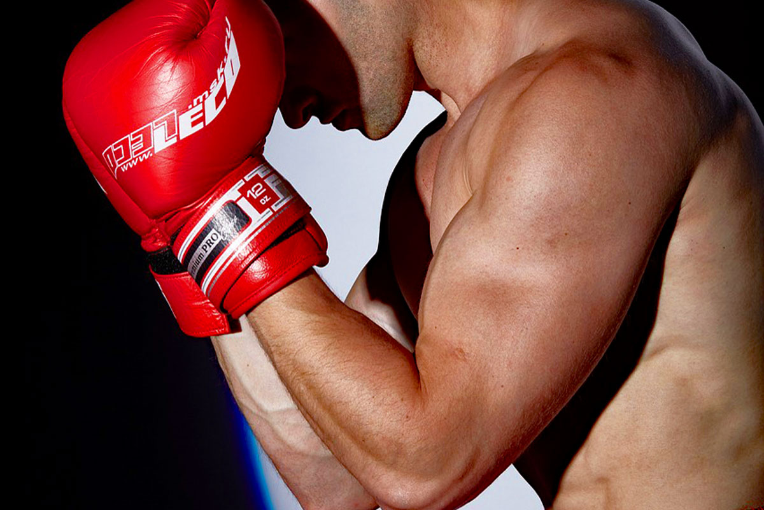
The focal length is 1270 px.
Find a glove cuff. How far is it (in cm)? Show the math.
Location: (247, 238)
Opposite edges: (205, 294), (288, 183)
Size in pixels = sqrt((288 - 205)^2 + (294 - 183)^2) = 139 px
True size ≈ 11.0 cm
Depth = focal length * true size / size in pixels = 1270 * 11.0 / 139 = 100.5 cm
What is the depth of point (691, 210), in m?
1.02
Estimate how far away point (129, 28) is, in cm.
106.3
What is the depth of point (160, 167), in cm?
100.7
